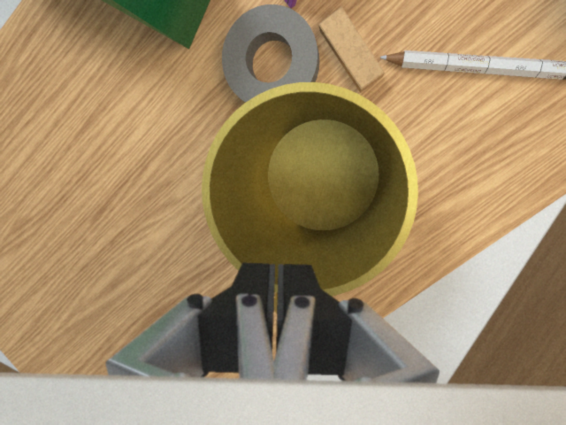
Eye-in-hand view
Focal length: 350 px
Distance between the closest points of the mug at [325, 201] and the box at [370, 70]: 0.019 m
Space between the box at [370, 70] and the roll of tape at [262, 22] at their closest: 0.006 m
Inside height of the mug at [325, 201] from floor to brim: 0.114 m
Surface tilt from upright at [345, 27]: 90°
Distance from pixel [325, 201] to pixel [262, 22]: 0.129 m
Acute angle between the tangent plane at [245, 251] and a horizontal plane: 90°
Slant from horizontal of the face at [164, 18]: 90°
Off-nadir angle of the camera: 14°
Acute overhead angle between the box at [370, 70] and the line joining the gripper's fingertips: 53°
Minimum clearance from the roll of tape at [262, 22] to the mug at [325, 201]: 0.010 m
